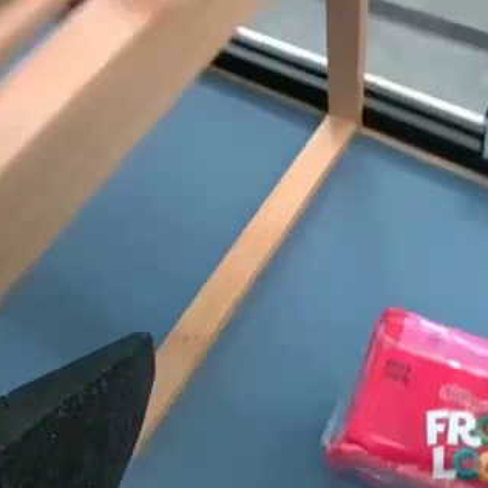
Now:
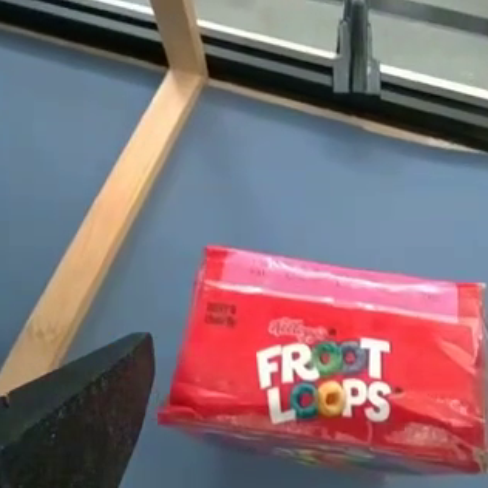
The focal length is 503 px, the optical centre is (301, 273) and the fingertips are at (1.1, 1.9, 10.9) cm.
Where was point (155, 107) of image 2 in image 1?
[310, 148]
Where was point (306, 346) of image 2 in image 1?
[472, 415]
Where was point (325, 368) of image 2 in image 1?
[487, 438]
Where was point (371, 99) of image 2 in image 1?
out of view
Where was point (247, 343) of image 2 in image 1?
[419, 402]
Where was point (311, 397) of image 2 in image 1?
[472, 462]
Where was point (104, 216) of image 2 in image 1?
[252, 242]
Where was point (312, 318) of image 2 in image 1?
[480, 391]
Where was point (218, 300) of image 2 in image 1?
[396, 358]
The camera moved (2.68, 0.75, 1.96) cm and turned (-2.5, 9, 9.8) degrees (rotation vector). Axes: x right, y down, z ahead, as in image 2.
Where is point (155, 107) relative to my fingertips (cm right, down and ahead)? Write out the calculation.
Same point in image 1: (310, 148)
Lens distortion: small
Without the rotation = (310, 148) rotated by (2.5, -9, -9.8) degrees = (207, 130)
Parallax in x = 207 - 155 = 52 px
Pixels from centre = 207 - 301 = -94 px
Depth = (focal length * move right - pixels from centre * move ahead) / parallax = (503 * 2.68 - (-94) * 1.96) / 52 = (1348.04 - (-184.24)) / 52 = 1532.28 / 52 = 29.5 cm
Right of the camera = (x - centre x) * depth / focal length = (155 - 301) * 29.5 / 503 = -8.6 cm
Down from the camera = (y - centre y) * depth / focal length = (107 - 273) * 29.5 / 503 = -9.7 cm
Offset = (right, down, depth) - fingertips = (-8.6, -9.7, 29.5) - (1.1, 1.9, 10.9) = (-9.7, -11.6, 18.6) cm
Between the fingers? no
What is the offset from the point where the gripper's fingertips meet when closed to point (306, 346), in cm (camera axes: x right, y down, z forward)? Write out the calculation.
Same point in image 1: (472, 415)
Lens distortion: small
Without the rotation = (472, 415) rotated by (2.5, -9, -9.8) degrees = (405, 363)
Parallax in x = 405 - 306 = 99 px
Pixels from centre = 405 - 301 = 104 px
Depth = (focal length * move right - pixels from centre * move ahead) / parallax = (503 * 2.68 - 104 * 1.96) / 99 = (1348.04 - 203.84) / 99 = 1144.2 / 99 = 11.6 cm
Right of the camera = (x - centre x) * depth / focal length = (306 - 301) * 11.6 / 503 = 0.1 cm
Down from the camera = (y - centre y) * depth / focal length = (346 - 273) * 11.6 / 503 = 1.7 cm
Offset = (right, down, depth) - fingertips = (0.1, 1.7, 11.6) - (1.1, 1.9, 10.9) = (-1.0, -0.2, 0.7) cm
Between the fingers? maybe
